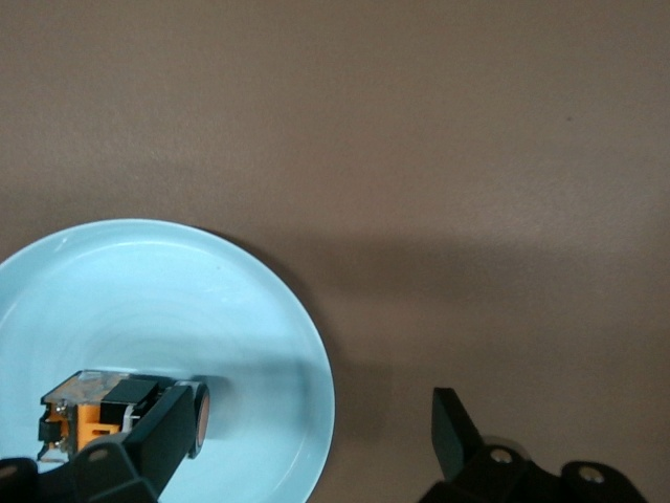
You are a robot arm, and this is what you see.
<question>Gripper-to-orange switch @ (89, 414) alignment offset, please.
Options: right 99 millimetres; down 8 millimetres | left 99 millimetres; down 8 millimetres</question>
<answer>left 99 millimetres; down 8 millimetres</answer>
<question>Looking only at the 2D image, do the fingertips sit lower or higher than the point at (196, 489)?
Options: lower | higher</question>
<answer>higher</answer>
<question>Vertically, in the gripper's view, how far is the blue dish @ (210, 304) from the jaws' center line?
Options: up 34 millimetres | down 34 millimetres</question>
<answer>up 34 millimetres</answer>
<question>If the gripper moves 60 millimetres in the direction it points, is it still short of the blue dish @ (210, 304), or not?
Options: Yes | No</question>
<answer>No</answer>
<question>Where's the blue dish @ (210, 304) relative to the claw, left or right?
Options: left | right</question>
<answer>left</answer>
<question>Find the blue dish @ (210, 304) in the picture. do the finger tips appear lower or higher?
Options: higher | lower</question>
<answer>lower</answer>
